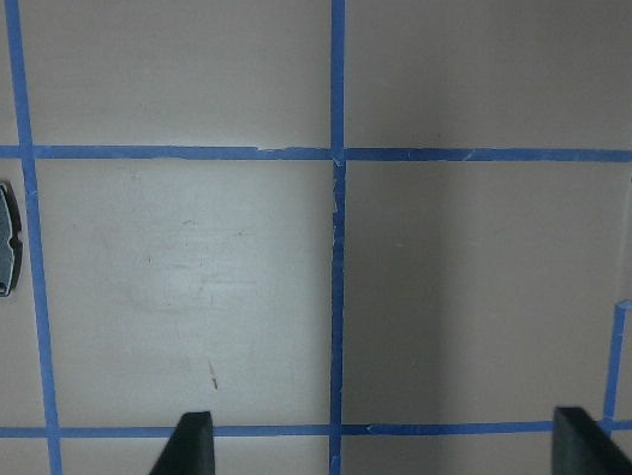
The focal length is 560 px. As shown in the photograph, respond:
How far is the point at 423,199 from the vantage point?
444mm

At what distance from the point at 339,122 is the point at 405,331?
183 millimetres

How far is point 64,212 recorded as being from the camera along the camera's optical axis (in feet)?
1.464

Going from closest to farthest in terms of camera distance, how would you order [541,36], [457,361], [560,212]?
[541,36]
[560,212]
[457,361]

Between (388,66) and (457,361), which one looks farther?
(457,361)

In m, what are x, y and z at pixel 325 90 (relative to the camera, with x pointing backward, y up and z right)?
(-0.424, 0.113, 0.007)

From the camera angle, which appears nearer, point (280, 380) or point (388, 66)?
point (388, 66)

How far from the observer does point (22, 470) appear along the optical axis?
1.640ft

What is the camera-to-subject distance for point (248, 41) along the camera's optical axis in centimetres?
41.6

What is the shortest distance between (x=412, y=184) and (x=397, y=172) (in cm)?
1.6

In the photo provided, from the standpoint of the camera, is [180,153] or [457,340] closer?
[180,153]

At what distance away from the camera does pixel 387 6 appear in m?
0.410

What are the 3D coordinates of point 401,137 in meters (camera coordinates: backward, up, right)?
(-0.433, 0.079, 0.068)

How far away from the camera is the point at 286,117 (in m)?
0.429

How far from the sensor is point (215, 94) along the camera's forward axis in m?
0.425

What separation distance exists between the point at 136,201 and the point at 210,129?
83 millimetres

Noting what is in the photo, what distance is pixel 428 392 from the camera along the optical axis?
1.587 feet

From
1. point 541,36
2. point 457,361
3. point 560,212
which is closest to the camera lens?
point 541,36

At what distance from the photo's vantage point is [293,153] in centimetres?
43.5

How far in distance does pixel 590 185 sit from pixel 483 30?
152 millimetres

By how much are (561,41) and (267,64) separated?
22.7 centimetres

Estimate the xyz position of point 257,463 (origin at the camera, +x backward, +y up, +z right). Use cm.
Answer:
(-49.9, -19.9, -5.1)

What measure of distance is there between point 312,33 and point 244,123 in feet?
0.281
